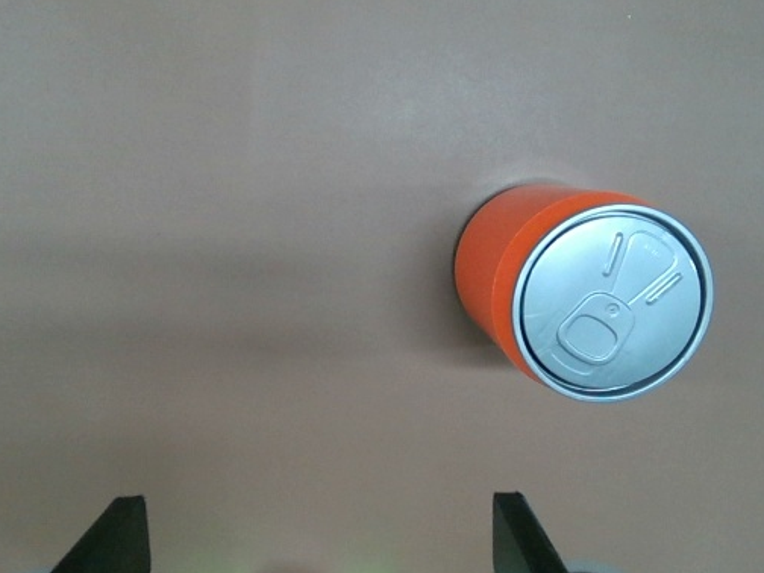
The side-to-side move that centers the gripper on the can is 8 inches right.
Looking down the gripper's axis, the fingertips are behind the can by 12 inches.
